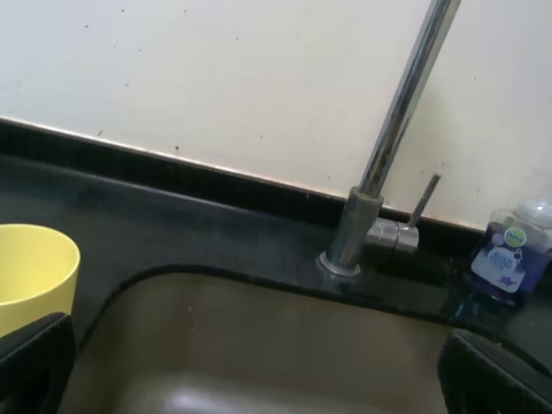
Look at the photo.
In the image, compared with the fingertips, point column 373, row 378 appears lower.
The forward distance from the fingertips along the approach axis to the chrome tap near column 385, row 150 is 11.8 inches.
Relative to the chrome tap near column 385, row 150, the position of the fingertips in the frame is lower.
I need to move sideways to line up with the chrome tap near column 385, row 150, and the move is 4.4 inches to the right.
